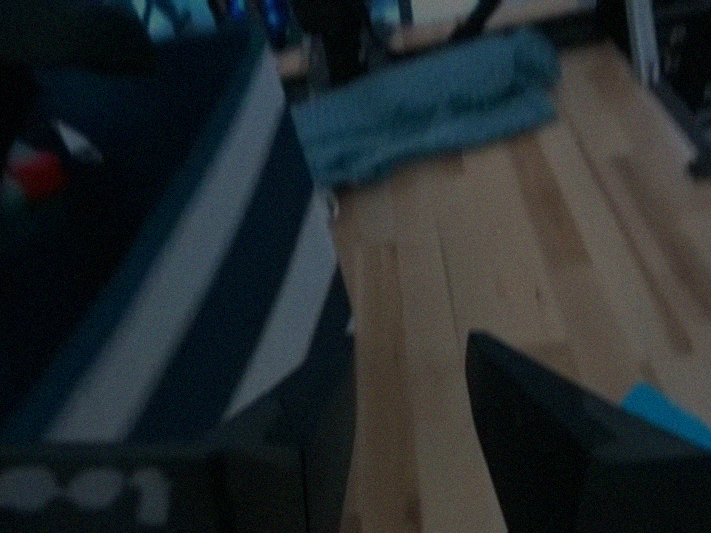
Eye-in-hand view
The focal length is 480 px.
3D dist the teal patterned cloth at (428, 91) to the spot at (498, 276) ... 27.4 centimetres.
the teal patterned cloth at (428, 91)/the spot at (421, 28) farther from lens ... The spot at (421, 28).
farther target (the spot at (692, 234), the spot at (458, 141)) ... The spot at (458, 141).
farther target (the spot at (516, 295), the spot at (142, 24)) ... The spot at (516, 295).
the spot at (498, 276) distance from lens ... 44.7 centimetres.
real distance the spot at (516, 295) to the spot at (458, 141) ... 22.6 centimetres.
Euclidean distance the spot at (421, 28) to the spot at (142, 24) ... 64.1 centimetres.
